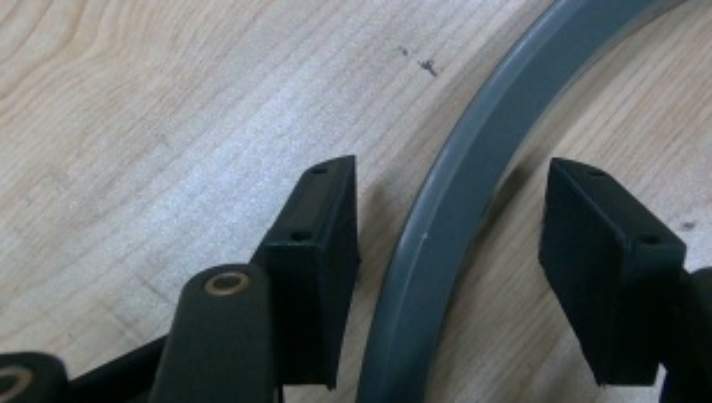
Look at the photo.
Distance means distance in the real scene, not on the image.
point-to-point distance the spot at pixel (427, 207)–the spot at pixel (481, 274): 29 mm
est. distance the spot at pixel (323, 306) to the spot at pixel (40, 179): 90 mm
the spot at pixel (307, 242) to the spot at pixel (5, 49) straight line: 109 mm
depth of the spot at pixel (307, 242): 71 mm
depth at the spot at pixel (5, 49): 132 mm
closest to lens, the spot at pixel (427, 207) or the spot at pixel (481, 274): the spot at pixel (427, 207)
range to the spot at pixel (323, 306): 74 mm
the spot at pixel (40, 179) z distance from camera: 127 mm
